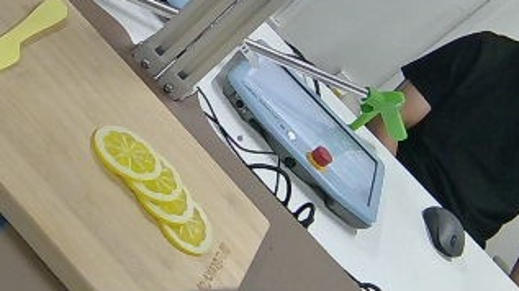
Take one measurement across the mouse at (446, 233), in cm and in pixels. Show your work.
True span ≈ 9.2 cm
Endpoints: (437, 206), (454, 257)
Span in the image = √((454 - 437)² + (257 - 206)²) = 54 px
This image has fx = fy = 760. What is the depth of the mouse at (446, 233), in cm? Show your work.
Distance = focal length × true span / span in the image = 760 × 9.2 / 54 = 129.5 cm
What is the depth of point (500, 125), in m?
1.700
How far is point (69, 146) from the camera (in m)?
0.555
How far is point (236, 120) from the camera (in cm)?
105.0
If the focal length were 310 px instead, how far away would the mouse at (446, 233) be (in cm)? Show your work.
Distance = focal length × true span / span in the image = 310 × 9.2 / 54 = 52.8 cm
